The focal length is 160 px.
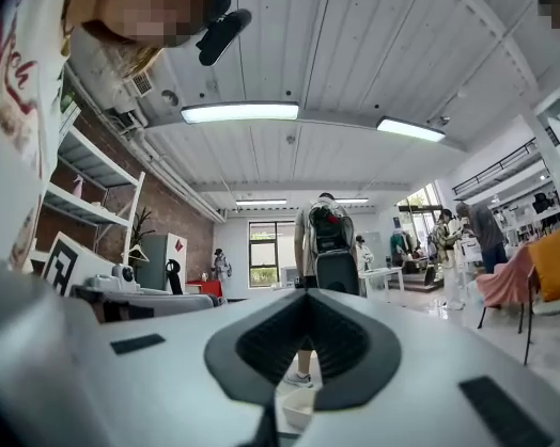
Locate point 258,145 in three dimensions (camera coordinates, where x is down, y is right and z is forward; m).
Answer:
(-1.261, -0.383, 2.473)

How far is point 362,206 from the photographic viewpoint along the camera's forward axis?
5.006m

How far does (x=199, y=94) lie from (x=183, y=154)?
1.332 m

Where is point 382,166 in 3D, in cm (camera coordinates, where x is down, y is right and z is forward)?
(-122.9, 220.3, 294.9)

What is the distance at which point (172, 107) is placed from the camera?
1.627 metres

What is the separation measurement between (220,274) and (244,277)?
0.731 meters

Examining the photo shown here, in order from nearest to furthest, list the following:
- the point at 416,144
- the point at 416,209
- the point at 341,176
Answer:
the point at 416,144 → the point at 341,176 → the point at 416,209

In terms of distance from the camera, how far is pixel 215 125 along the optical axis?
6.616 feet

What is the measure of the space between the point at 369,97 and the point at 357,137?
761 mm

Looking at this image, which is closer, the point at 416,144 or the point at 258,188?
the point at 416,144

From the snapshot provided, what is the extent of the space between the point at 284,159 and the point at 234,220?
10.328 ft

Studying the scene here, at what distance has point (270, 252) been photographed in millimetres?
5113

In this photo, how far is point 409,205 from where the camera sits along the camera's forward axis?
443.8cm

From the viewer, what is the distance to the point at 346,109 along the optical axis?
1.691m

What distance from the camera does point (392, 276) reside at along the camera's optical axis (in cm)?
424.4

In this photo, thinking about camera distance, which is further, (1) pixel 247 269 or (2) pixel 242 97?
(1) pixel 247 269

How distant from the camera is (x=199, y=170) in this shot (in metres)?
3.111

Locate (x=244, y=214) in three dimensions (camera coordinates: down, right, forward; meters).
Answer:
(-0.275, -1.191, 5.374)

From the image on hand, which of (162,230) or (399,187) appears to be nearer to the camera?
(162,230)

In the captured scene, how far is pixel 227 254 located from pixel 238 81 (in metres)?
4.671

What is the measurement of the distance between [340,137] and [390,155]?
1.246 metres

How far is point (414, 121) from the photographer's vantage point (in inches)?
64.65

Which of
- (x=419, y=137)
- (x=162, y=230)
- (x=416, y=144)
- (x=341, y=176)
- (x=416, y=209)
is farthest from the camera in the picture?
(x=416, y=209)
